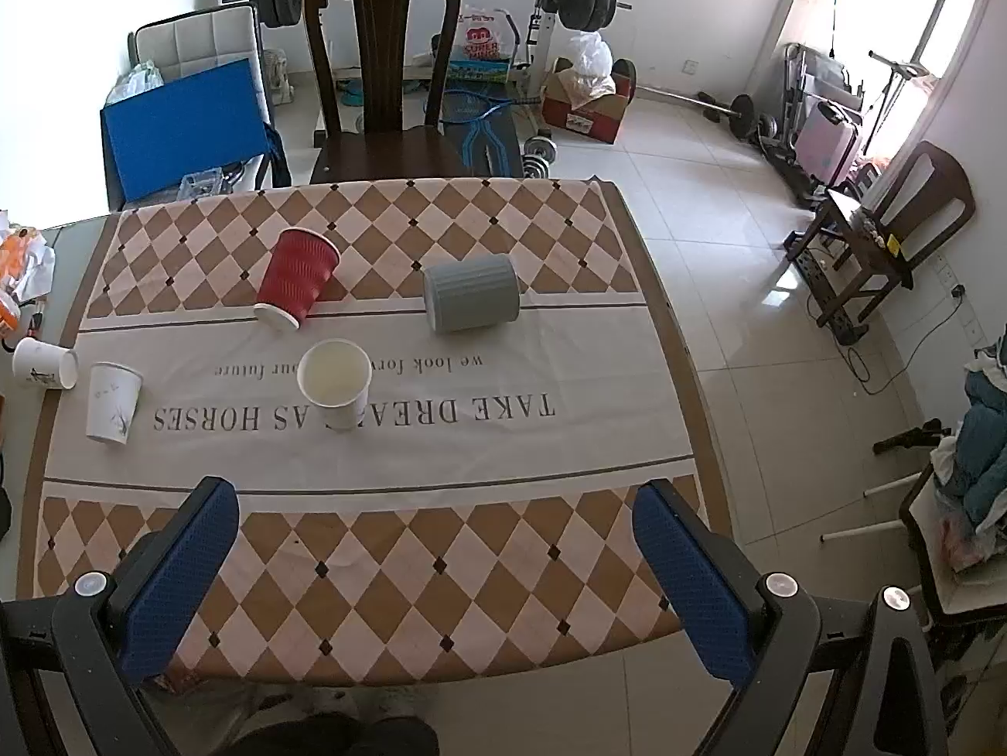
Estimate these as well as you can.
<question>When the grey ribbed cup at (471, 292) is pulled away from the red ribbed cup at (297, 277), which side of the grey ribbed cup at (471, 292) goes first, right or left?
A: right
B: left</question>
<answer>A</answer>
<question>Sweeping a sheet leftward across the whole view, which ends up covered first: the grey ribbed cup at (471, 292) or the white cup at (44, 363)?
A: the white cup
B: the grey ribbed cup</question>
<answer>B</answer>
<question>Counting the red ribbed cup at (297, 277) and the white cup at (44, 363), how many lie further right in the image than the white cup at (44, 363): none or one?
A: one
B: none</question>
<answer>A</answer>
